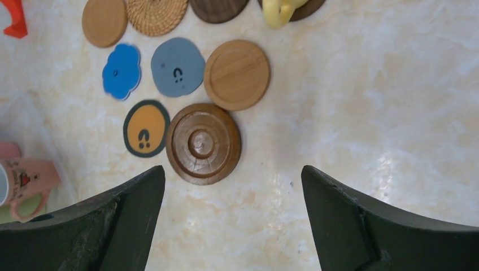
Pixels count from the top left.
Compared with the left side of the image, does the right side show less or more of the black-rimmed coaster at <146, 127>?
less
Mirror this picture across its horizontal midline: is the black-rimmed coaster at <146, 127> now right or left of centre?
left
